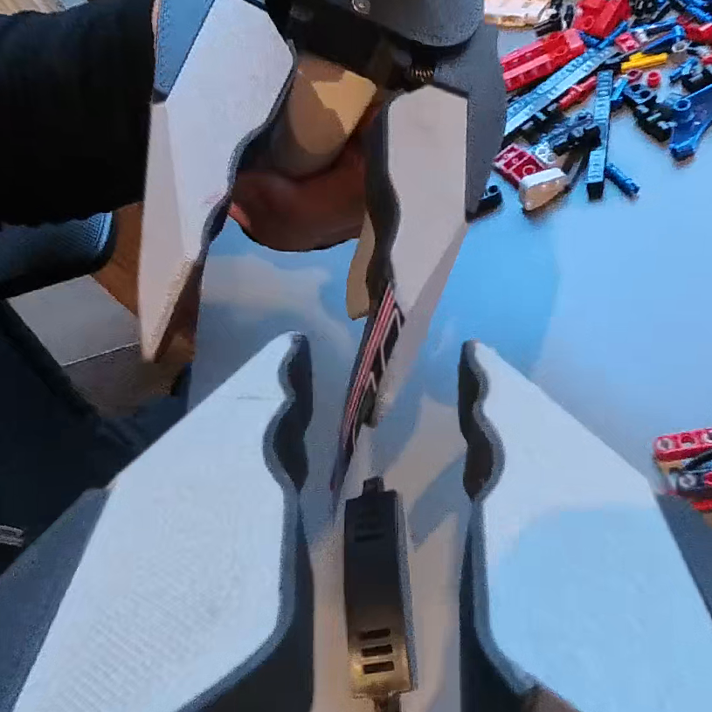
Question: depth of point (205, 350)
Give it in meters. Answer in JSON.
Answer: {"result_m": 0.410}

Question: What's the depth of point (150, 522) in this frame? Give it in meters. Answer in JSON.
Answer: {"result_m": 0.088}

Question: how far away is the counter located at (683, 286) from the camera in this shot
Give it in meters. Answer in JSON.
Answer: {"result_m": 0.313}

